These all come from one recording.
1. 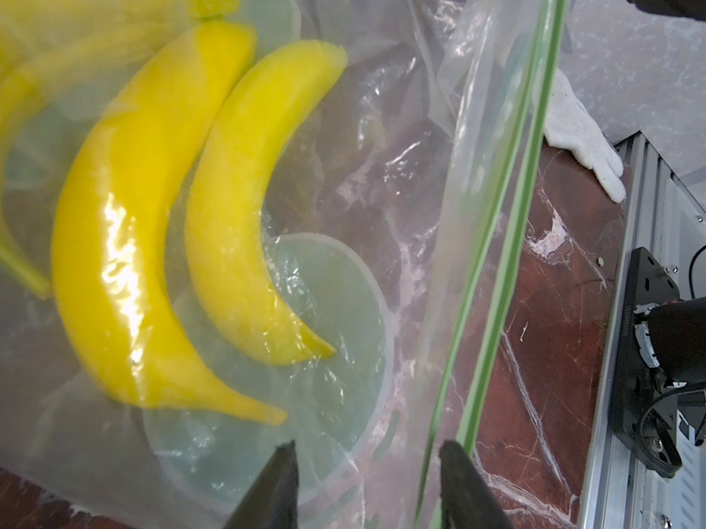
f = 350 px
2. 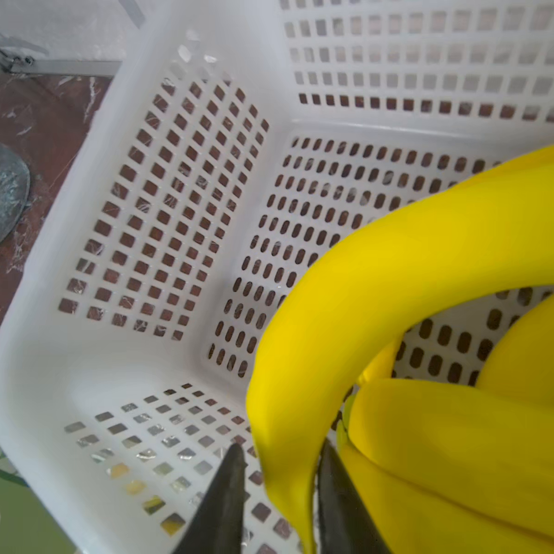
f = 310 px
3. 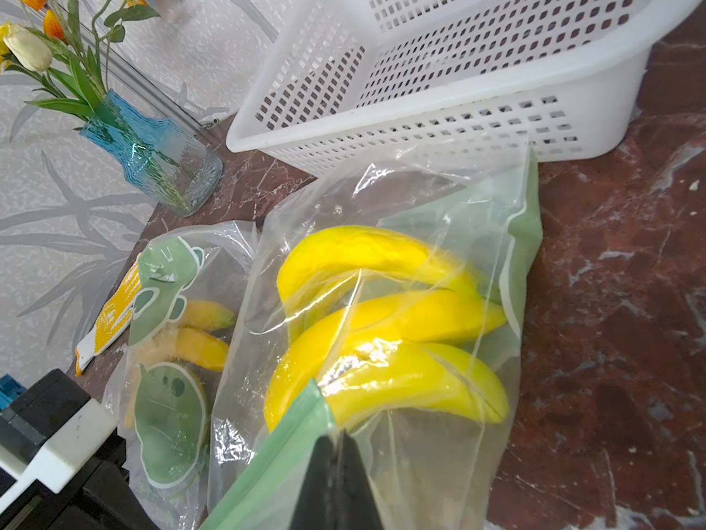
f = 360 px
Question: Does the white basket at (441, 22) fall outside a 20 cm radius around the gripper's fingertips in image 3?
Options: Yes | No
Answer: Yes

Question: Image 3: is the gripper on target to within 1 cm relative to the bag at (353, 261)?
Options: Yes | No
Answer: No

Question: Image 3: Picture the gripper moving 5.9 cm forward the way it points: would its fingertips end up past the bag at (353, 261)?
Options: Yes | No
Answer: No

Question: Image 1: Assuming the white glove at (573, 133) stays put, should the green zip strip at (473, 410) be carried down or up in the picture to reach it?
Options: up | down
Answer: up

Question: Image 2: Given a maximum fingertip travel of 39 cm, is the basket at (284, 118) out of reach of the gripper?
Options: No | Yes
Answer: No

